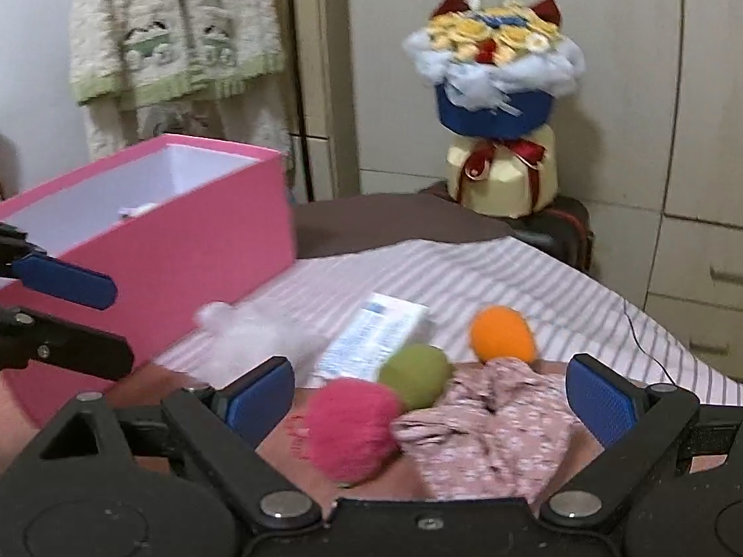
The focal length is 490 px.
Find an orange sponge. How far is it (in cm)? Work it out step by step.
Pixel: (501, 332)
Opposite edges: (469, 333), (532, 335)
Apparent size = √((532 - 469)² + (335 - 333)²) = 63 px
Actual size ≈ 4.1 cm
Distance from the camera = focal length × actual size / apparent size = 490 × 4.1 / 63 = 31.9 cm
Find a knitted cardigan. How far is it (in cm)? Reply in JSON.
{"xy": [172, 5], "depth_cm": 91.6}
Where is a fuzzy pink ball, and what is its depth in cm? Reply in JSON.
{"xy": [348, 442], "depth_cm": 23.5}
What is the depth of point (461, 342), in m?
0.35
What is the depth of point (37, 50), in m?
1.10
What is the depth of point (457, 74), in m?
0.68
